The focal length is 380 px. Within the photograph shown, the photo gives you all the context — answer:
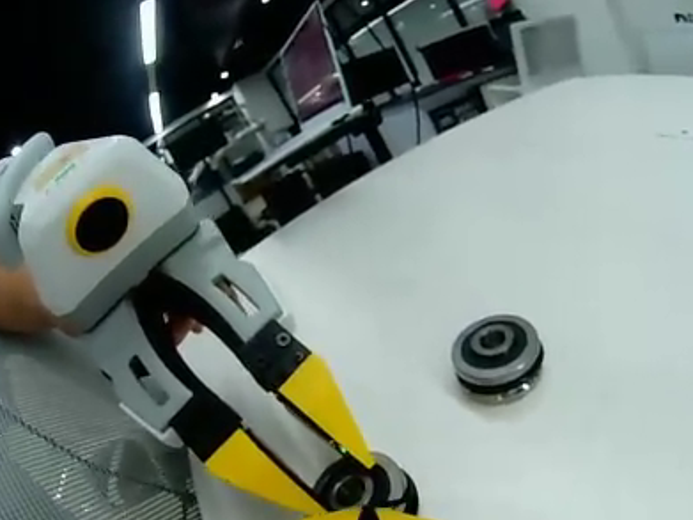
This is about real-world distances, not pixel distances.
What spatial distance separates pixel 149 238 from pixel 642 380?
21.5cm

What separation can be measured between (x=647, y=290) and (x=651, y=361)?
0.05m

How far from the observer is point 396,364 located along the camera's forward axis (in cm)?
20.3

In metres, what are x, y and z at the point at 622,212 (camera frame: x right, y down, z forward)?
(0.206, -0.046, 0.226)

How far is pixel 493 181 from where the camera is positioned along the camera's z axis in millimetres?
378

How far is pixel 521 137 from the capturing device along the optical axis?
0.49m

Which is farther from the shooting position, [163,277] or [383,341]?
[383,341]

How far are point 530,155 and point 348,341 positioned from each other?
13.13 inches

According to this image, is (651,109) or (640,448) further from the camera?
(651,109)

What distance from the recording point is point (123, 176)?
12.0 centimetres

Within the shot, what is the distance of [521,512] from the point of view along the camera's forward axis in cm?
9.9

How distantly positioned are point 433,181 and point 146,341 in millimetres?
400

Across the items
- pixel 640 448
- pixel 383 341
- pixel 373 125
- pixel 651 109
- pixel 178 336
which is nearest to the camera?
pixel 640 448

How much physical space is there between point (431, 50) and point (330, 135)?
2905 mm

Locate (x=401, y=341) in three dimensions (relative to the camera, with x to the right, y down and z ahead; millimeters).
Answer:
(33, 48, 217)

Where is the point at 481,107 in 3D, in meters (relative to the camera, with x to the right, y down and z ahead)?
(0.776, -0.939, 2.015)

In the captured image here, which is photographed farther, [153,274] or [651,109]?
[651,109]

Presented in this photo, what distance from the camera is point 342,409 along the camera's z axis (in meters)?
0.13

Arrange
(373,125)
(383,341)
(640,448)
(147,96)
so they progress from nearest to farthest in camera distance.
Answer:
(640,448), (383,341), (373,125), (147,96)

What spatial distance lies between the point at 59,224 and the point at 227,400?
0.19 m

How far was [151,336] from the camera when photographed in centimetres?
14.5

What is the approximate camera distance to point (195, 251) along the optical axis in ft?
0.53

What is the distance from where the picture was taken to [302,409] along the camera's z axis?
0.422 ft
